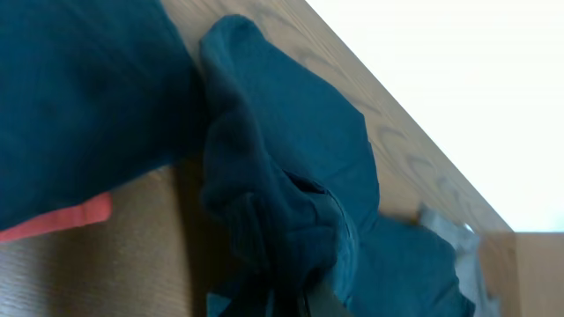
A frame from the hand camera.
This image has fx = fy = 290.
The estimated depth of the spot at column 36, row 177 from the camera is 13 centimetres.
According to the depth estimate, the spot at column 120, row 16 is 17 centimetres from the camera.
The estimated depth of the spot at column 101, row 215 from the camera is 20 centimetres.
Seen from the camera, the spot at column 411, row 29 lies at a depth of 44 centimetres.
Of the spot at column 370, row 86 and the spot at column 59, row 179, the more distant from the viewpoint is the spot at column 370, row 86.
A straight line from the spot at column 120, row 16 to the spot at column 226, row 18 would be 18 centimetres long.
